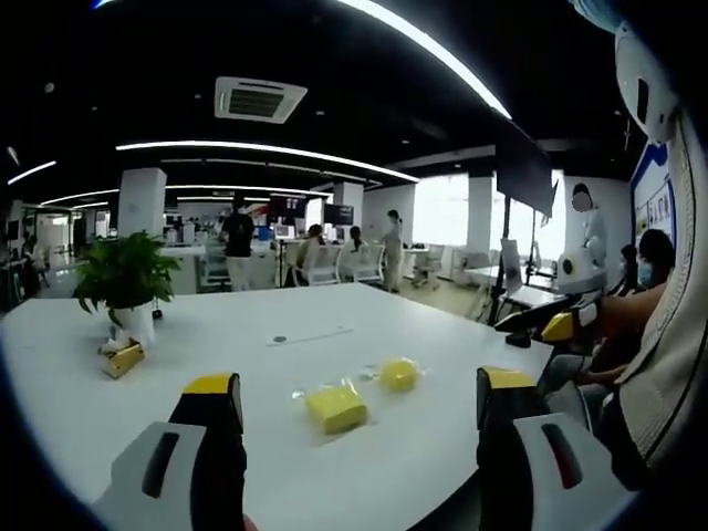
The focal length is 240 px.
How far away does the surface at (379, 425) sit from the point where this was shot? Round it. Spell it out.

thirty-five centimetres

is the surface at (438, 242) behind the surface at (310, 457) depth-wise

yep

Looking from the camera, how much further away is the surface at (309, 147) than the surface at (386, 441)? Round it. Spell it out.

three hundred ninety-five centimetres

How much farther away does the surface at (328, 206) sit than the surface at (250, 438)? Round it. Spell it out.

three hundred seventy centimetres

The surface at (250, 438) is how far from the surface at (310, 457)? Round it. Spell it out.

ten centimetres

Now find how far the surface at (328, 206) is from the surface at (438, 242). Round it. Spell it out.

three hundred five centimetres

